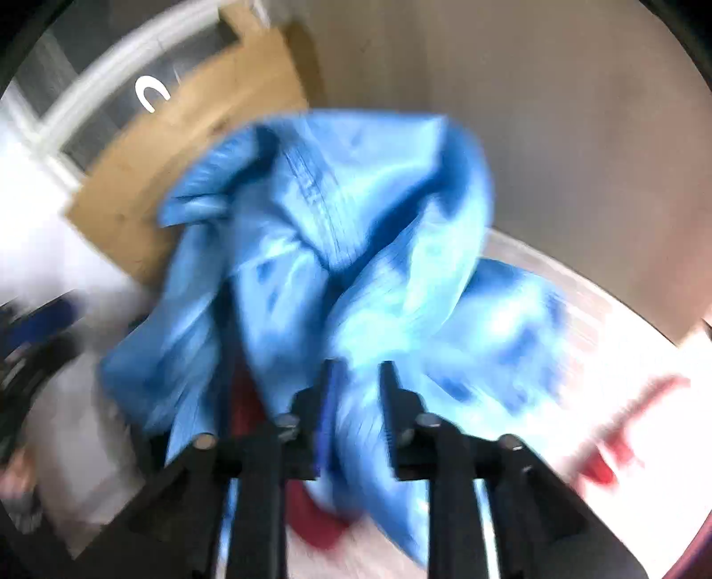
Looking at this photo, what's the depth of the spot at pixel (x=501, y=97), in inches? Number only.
6.7
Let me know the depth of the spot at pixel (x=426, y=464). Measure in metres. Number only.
0.065
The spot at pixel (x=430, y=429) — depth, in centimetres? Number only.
7.2
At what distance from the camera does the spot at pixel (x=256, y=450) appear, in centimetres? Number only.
6.3
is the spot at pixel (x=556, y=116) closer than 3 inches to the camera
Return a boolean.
False
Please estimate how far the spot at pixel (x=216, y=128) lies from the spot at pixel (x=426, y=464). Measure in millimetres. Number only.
380
